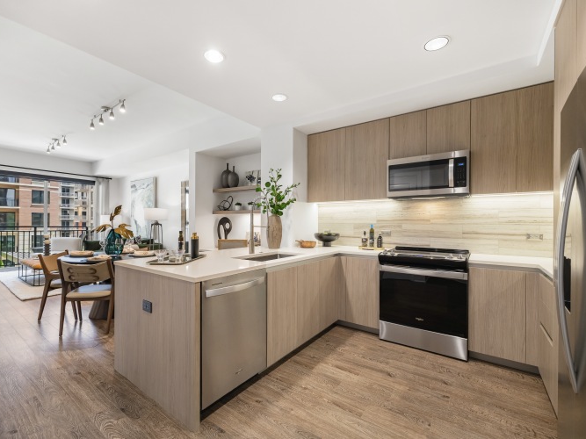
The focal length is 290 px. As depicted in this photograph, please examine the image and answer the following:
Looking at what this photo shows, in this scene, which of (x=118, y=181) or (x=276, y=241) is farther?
(x=118, y=181)

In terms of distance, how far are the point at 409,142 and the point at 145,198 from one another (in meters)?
6.40

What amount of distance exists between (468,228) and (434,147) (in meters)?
0.91

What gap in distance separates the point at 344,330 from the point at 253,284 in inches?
63.3

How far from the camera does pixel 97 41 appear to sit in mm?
1919

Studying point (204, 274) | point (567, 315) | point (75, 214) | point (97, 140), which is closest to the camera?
point (567, 315)

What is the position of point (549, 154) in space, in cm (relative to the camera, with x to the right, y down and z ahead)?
(210, -54, 245)

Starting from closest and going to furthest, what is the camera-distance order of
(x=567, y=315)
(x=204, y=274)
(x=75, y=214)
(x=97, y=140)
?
(x=567, y=315)
(x=204, y=274)
(x=97, y=140)
(x=75, y=214)

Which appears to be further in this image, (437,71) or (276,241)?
(276,241)

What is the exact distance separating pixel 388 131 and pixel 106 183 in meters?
7.96

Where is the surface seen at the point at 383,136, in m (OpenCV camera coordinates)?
(1.00, -0.93, 3.25)

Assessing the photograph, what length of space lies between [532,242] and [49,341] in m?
4.65

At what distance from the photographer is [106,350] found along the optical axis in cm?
255

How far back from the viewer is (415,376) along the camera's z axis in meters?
2.25

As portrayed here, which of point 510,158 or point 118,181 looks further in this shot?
point 118,181

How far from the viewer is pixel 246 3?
5.50 ft

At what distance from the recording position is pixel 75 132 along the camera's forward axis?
507 centimetres

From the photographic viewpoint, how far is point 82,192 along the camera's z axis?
25.5 ft

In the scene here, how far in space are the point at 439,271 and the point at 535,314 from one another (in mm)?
682

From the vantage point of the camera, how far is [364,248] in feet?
11.1

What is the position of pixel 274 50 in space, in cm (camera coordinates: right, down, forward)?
(-14, -127, 215)

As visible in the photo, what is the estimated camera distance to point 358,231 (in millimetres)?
3697

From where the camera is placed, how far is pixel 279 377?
2187 millimetres
